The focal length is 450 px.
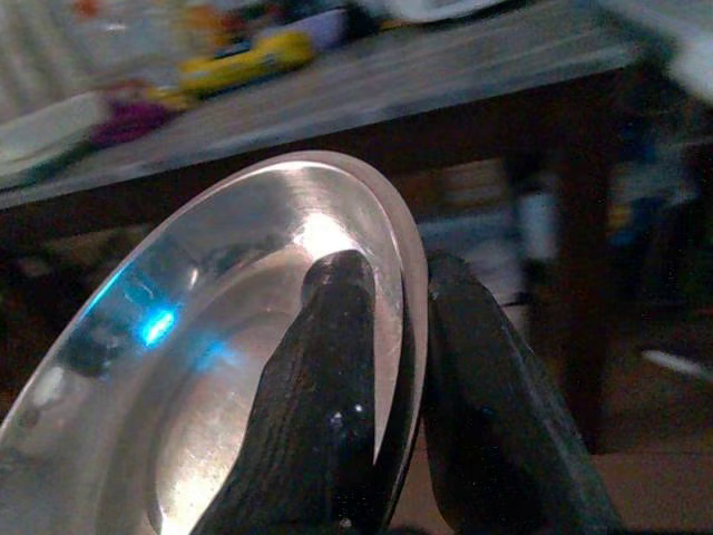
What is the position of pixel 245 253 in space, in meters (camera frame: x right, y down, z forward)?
(-0.046, -0.003, 0.187)

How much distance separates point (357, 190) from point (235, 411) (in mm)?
86

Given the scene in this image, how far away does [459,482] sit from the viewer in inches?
2.54

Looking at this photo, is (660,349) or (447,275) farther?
(660,349)

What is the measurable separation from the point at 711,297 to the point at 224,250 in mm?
1040

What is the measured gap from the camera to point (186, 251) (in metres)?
0.188

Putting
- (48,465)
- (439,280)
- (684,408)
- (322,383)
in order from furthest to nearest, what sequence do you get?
(684,408)
(48,465)
(439,280)
(322,383)

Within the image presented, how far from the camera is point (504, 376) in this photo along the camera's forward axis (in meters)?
0.061

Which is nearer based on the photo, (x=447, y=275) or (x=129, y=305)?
(x=447, y=275)

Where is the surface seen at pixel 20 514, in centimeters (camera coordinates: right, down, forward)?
(-11.0, 8.3, 14.8)

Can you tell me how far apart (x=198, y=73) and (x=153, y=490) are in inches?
34.06

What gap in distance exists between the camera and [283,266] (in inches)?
6.98

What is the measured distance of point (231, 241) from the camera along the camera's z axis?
186mm

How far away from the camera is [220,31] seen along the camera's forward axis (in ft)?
3.266

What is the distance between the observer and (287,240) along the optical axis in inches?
7.01

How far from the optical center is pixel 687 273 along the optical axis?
0.889m

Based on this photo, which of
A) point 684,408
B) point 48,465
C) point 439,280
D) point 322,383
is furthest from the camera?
point 684,408

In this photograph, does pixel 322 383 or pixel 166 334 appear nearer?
pixel 322 383

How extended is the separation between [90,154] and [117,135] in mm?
57

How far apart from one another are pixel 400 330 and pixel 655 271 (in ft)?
3.363

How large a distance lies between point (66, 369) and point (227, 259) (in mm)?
75

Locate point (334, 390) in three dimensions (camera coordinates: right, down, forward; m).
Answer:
(-0.003, 0.017, 0.060)

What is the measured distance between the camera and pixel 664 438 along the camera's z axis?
84.0 cm
